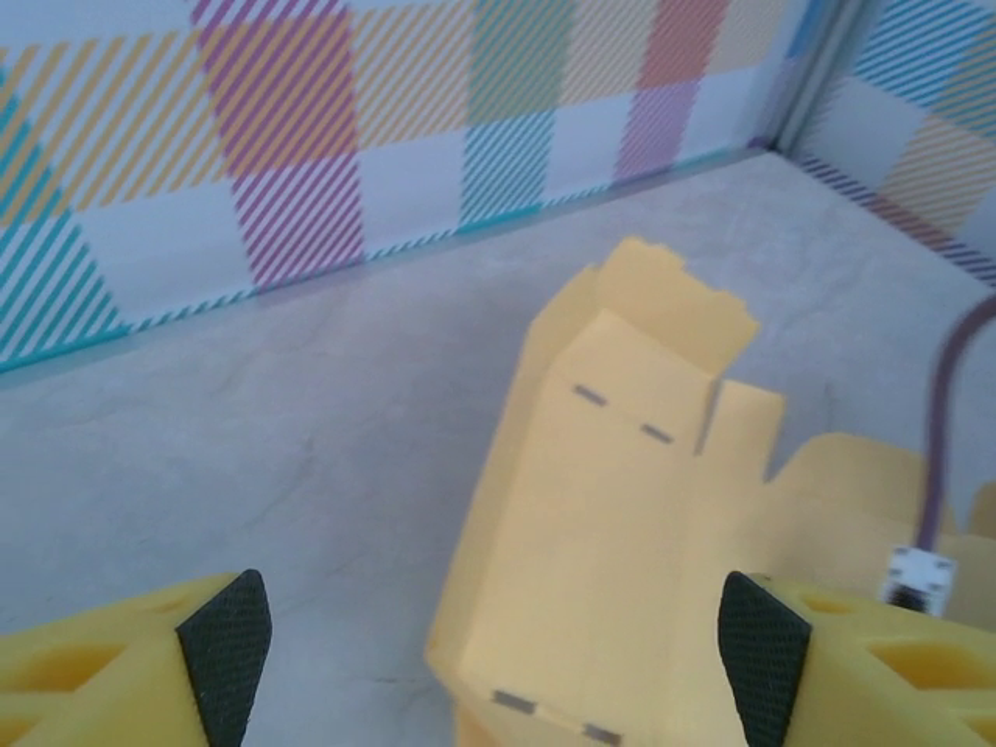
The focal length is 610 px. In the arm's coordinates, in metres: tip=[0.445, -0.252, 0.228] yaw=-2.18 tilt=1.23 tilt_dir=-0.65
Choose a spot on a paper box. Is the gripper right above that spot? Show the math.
Paper box: at (623, 514)
Where the gripper would land: below the image
Gap right in the image ≈ 0.083 m
Gap up in the image ≈ 0.122 m
Image right, in the arm's axes = (cos(yaw), sin(yaw)) = (cos(-2.18), sin(-2.18)) = (-0.572, -0.820)
Image up, in the arm's axes = (-sin(yaw), cos(yaw)) = (0.820, -0.572)
Move = gap right × image right + gap up × image up = 0.083 × (-0.572, -0.820) + 0.122 × (0.820, -0.572) = (0.053, -0.138) m
New position = tip + move = (0.445, -0.252) + (0.053, -0.138) = (0.498, -0.390) m
Distance to move = √(0.053² + (-0.138)²) = 0.148 m
Lined up (within 0.02 m)? 0.148 ≥ 0.02, so no
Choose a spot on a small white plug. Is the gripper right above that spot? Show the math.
Small white plug: at (918, 573)
Where the gripper would land: below the image
Gap right in the image ≈ 0.181 m
Gap up in the image ≈ 0.070 m
Image right, in the arm's axes = (cos(yaw), sin(yaw)) = (cos(-2.18), sin(-2.18)) = (-0.572, -0.820)
Image up, in the arm's axes = (-sin(yaw), cos(yaw)) = (0.820, -0.572)
Move = gap right × image right + gap up × image up = 0.181 × (-0.572, -0.820) + 0.070 × (0.820, -0.572) = (-0.046, -0.188) m
New position = tip + move = (0.445, -0.252) + (-0.046, -0.188) = (0.399, -0.440) m
Distance to move = √((-0.046)² + (-0.188)²) = 0.194 m
Lined up (within 0.02 m)? 0.194 ≥ 0.02, so no
